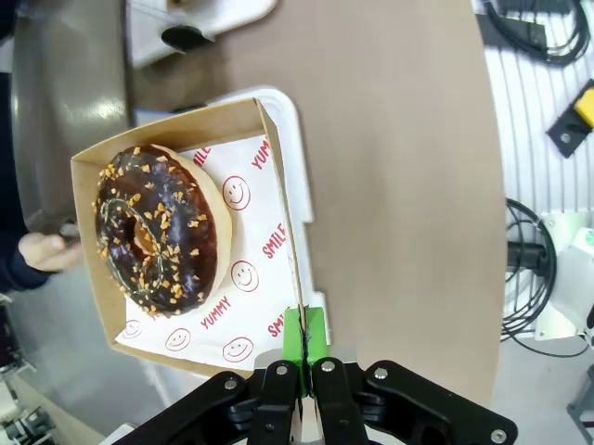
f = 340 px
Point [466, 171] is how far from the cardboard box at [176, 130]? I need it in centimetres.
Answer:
34.4
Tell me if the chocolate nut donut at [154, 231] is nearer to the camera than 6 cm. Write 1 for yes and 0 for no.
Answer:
0
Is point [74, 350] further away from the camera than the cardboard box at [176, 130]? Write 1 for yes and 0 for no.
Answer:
1
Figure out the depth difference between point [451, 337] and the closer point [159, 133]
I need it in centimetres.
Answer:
25.1
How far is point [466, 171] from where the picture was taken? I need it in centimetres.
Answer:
37.6
